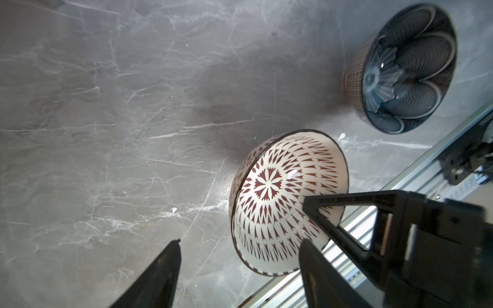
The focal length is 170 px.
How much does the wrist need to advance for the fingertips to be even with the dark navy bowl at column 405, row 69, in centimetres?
16.7cm.
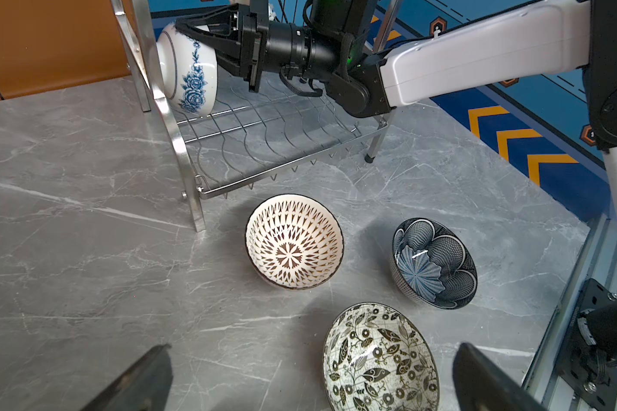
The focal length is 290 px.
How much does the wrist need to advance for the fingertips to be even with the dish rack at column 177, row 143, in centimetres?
21.3cm.
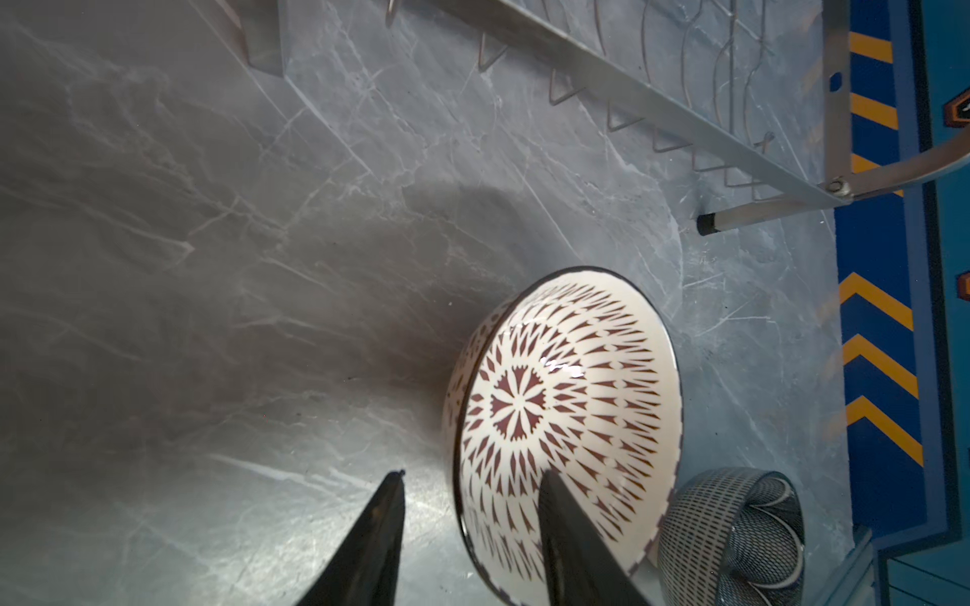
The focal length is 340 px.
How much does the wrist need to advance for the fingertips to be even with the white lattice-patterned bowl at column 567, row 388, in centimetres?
7.2cm.
